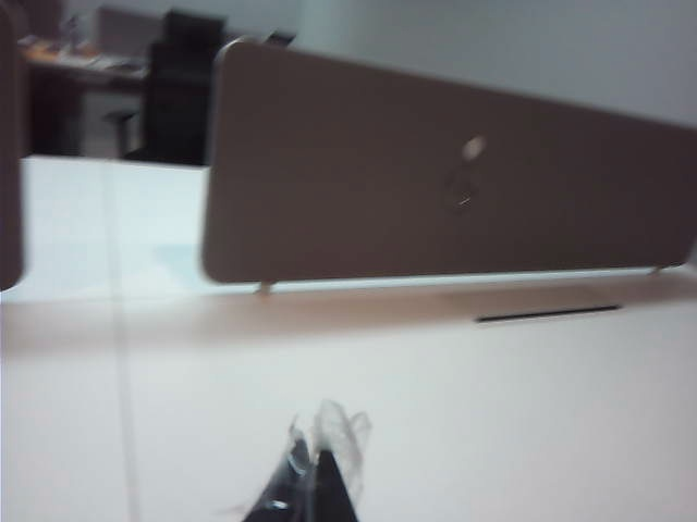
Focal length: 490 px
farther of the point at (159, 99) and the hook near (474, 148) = point at (159, 99)
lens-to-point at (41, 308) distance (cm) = 61.0
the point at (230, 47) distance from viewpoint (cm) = 57.3
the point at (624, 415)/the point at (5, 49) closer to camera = point at (5, 49)
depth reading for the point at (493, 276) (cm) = 100.1
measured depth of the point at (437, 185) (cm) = 79.5
